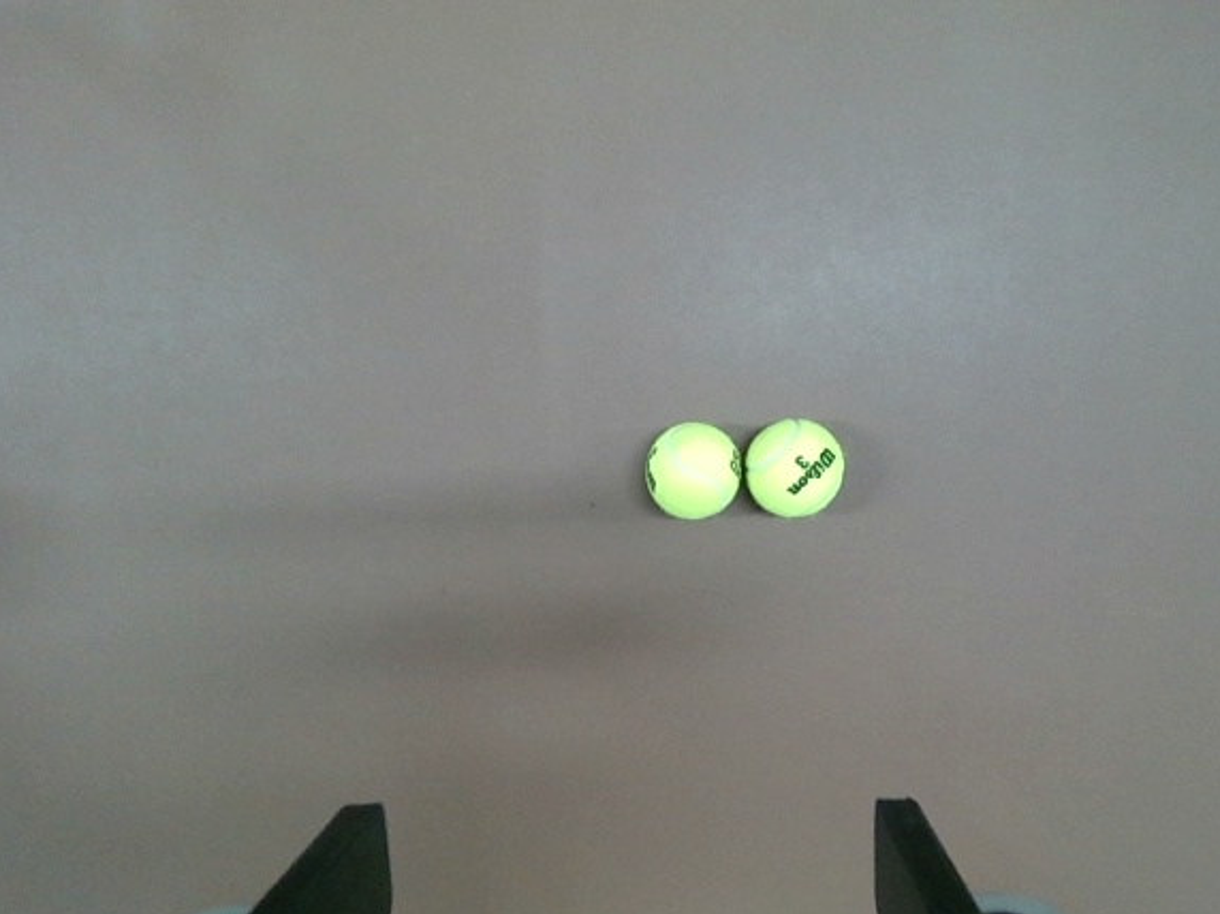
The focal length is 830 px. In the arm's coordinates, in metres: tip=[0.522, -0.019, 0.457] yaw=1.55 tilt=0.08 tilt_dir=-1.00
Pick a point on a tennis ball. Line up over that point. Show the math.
Tennis ball: pixel (693, 468)
Spot straight below the gripper: (702, 508)
Gap right in the image ≈ -0.006 m
Gap up in the image ≈ 0.028 m
Image right, in the arm's axes = (cos(yaw), sin(yaw)) = (cos(1.55), sin(1.55)) = (0.021, 1.000)
Image up, in the arm's axes = (-sin(yaw), cos(yaw)) = (-1.000, 0.021)
Move = gap right × image right + gap up × image up = -0.006 × (0.021, 1.000) + 0.028 × (-1.000, 0.021) = (-0.028, -0.005) m
Goal = tip + move = (0.522, -0.019) + (-0.028, -0.005) = (0.494, -0.024) m
Distance to move = √((-0.028)² + (-0.005)²) = 0.028 m
Lined up already (within 0.02 m)? 0.028 ≥ 0.02, so no
